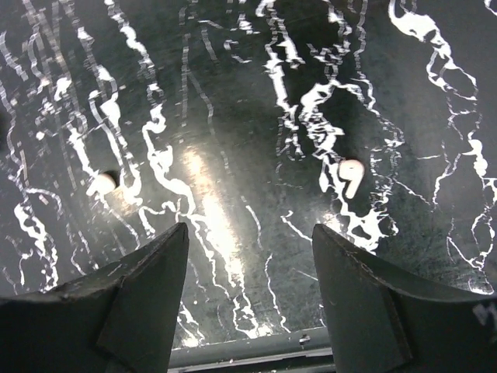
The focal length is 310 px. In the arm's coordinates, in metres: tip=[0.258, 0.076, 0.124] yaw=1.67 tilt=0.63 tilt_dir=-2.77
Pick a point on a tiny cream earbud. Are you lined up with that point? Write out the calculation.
Tiny cream earbud: pixel (351, 169)
Going straight down, the gripper lands at: (275, 178)
Error right in the image ≈ 0.059 m
Error up in the image ≈ 0.012 m
Image right, in the arm's axes = (cos(yaw), sin(yaw)) = (cos(1.67), sin(1.67)) = (-0.099, 0.995)
Image up, in the arm's axes = (-sin(yaw), cos(yaw)) = (-0.995, -0.099)
Move = error right × image right + error up × image up = 0.059 × (-0.099, 0.995) + 0.012 × (-0.995, -0.099) = (-0.018, 0.058) m
New position = tip + move = (0.258, 0.076) + (-0.018, 0.058) = (0.240, 0.134) m
Distance to move = √((-0.018)² + 0.058²) = 0.061 m
Lined up (within 0.02 m)? 0.061 ≥ 0.02, so no
